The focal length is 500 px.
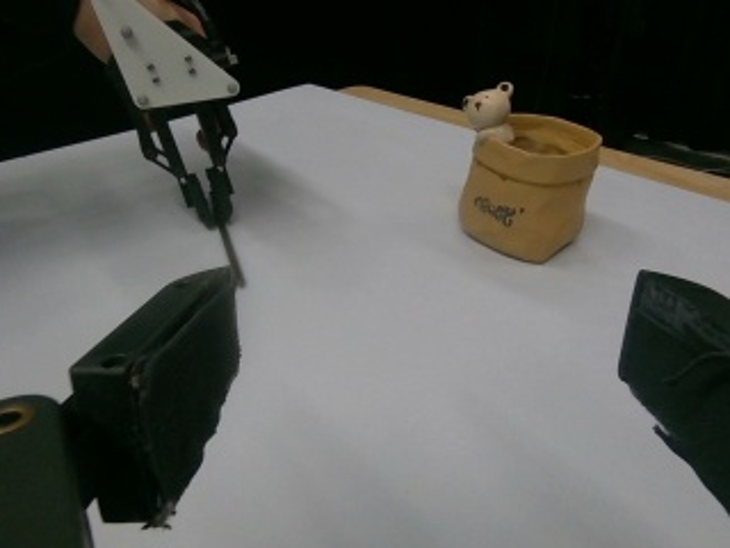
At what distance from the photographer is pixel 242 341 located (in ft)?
0.925

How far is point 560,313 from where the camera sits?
28.6 cm

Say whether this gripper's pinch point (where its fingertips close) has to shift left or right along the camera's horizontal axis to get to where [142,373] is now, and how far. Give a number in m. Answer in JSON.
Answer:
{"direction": "left", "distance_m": 0.041}

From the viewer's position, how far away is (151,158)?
0.359 metres

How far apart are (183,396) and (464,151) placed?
1.496ft

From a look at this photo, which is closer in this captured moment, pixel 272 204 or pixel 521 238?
pixel 521 238

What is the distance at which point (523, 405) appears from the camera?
234 mm

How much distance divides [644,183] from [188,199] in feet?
1.234

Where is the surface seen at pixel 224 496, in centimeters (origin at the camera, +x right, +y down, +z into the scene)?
(-5.8, 9.2, 20.6)

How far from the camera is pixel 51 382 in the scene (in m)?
0.264

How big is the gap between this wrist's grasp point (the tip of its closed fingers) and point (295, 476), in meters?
0.134

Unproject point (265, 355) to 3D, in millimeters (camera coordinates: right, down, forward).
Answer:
(-54, 44, 271)

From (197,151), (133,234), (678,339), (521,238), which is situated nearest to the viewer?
(678,339)

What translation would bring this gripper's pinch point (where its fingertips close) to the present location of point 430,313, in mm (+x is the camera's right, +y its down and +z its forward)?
(26, 17, 180)

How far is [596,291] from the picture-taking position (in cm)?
30.1

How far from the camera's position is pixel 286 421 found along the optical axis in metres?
0.235

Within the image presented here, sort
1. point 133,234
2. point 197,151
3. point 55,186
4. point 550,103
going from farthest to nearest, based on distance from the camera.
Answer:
1. point 550,103
2. point 197,151
3. point 55,186
4. point 133,234

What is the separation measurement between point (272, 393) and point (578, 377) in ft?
0.503

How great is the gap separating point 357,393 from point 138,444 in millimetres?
186

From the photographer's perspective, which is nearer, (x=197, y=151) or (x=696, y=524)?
(x=696, y=524)

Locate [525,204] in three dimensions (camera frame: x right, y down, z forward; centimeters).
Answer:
(10.0, -4.3, 30.6)

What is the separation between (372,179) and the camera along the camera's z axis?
1.475ft

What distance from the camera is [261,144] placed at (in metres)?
0.528

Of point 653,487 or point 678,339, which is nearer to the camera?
point 678,339

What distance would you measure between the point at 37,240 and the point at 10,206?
0.083 meters

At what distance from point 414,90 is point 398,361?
158.3 centimetres

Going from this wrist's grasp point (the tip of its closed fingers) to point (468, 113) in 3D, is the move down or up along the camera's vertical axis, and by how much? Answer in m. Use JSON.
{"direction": "up", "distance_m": 0.108}
